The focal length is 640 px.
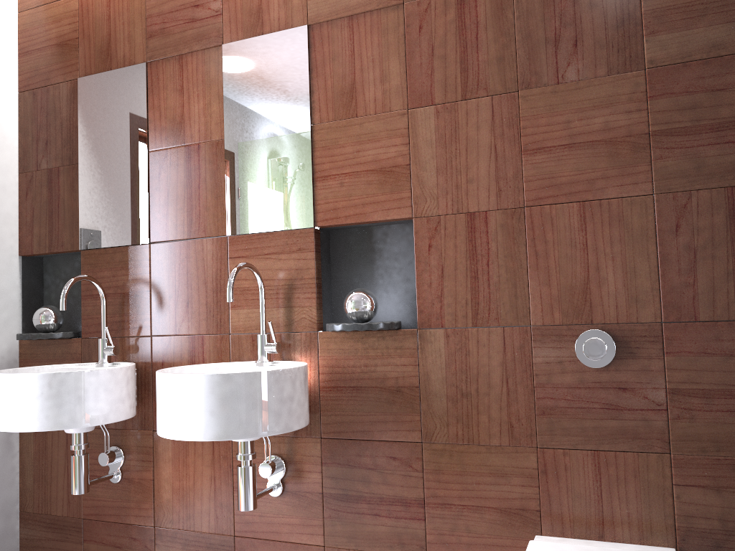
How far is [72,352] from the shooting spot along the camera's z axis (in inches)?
90.5

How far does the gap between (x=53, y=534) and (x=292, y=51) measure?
189 cm

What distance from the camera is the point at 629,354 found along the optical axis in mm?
1587

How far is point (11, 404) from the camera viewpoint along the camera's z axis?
183 cm

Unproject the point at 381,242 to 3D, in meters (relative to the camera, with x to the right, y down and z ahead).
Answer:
(0.04, -0.10, 1.98)

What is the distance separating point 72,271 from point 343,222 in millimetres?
1221

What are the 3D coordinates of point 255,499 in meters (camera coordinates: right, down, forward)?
(-0.32, 0.63, 1.80)

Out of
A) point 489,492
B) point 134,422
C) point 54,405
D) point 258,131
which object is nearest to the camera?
point 489,492

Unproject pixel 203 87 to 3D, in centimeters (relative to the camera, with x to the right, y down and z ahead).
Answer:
(-55, -63, 213)

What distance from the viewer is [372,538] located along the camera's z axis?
6.00 feet

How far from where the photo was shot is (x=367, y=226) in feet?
6.53

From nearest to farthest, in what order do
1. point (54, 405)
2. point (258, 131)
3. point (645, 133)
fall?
1. point (645, 133)
2. point (54, 405)
3. point (258, 131)

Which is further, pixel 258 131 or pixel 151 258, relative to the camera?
pixel 151 258

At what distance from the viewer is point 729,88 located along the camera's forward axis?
152cm

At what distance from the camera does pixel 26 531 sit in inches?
92.4

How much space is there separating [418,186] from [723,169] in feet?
2.52

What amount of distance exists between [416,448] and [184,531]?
0.87 meters

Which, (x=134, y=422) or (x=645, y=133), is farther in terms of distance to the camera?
(x=134, y=422)

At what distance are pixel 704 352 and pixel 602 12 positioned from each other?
90 centimetres

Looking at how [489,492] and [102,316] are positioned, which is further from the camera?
[102,316]

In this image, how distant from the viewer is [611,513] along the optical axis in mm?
1587

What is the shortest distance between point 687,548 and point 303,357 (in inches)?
44.2

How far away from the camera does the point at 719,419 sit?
1.50m
